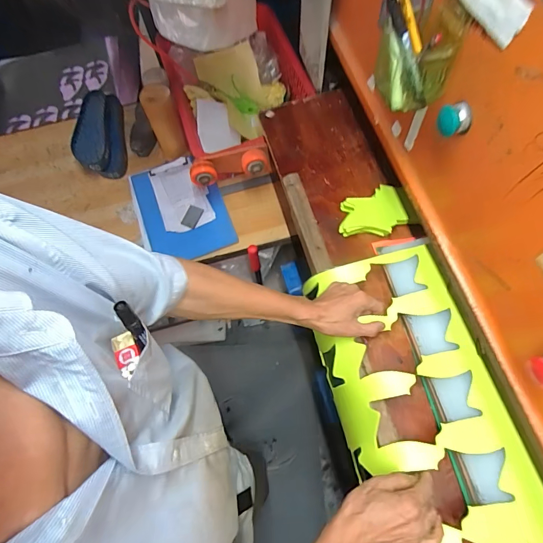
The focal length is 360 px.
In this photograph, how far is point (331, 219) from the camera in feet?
2.397

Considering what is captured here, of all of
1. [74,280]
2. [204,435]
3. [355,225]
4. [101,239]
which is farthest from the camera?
[355,225]

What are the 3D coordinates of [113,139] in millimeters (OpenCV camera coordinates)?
(-479, -400, 1099)

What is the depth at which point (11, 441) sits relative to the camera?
21.3 cm

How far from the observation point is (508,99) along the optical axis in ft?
1.291

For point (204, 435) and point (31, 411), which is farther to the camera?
point (204, 435)

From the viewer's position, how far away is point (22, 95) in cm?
190.5

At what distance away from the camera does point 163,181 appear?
1.044 m

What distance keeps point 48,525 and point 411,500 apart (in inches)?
16.29

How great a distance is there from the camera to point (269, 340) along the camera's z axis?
1.561 metres

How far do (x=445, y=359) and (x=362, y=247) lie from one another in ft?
0.807

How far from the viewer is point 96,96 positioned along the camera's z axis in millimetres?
1149

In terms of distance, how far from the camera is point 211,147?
3.377ft

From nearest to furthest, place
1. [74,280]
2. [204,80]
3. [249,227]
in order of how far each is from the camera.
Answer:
[74,280] < [249,227] < [204,80]

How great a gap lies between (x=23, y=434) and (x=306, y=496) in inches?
53.75

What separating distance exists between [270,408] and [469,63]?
128.4cm

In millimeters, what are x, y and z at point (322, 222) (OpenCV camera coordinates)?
(104, -98, 734)

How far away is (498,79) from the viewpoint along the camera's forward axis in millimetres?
401

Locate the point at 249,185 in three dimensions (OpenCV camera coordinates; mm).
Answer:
(-64, -248, 1043)

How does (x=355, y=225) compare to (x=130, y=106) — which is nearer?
(x=355, y=225)

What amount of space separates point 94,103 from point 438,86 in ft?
3.416

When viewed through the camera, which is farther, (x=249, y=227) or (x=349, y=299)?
(x=249, y=227)

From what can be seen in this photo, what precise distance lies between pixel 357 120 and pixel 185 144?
0.492 m
